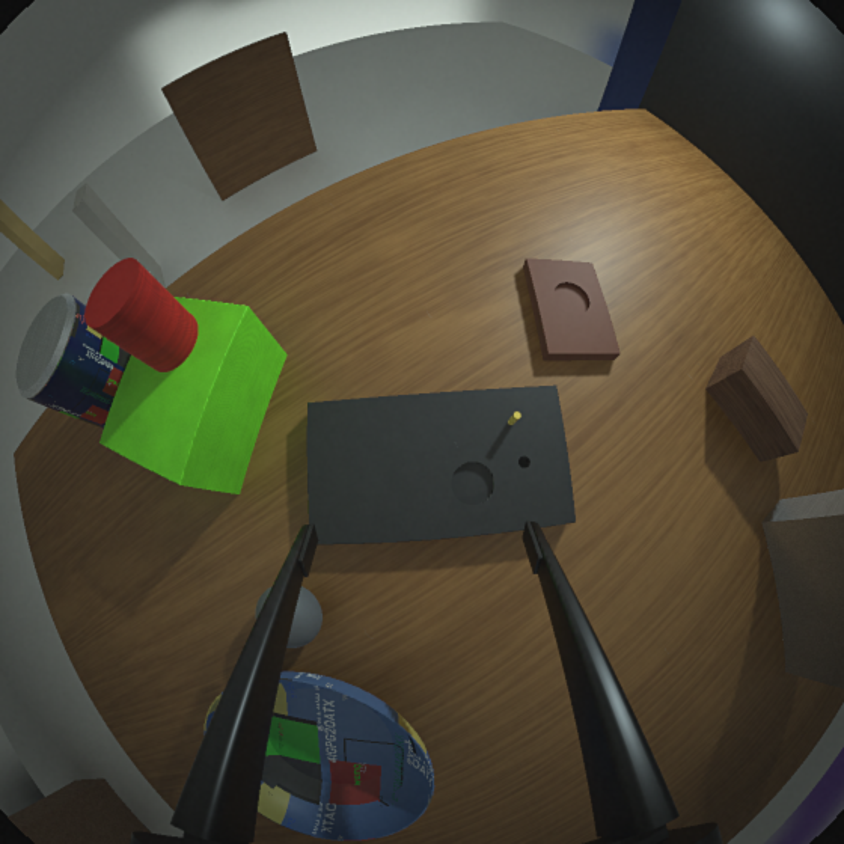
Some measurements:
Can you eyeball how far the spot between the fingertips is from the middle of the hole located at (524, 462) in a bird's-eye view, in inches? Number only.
2.8
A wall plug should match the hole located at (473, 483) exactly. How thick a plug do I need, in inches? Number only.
1.0
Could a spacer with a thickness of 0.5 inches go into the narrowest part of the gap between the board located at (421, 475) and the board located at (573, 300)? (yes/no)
Yes
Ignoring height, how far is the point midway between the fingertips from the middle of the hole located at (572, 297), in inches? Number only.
7.6
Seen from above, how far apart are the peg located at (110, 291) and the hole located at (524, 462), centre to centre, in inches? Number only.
8.5
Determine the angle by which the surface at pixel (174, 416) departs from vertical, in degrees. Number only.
90
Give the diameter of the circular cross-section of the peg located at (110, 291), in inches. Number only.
1.5
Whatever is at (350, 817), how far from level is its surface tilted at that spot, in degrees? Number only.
61
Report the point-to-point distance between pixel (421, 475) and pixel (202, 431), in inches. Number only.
4.9
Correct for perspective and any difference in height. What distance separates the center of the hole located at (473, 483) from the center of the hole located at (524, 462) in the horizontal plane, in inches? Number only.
1.3
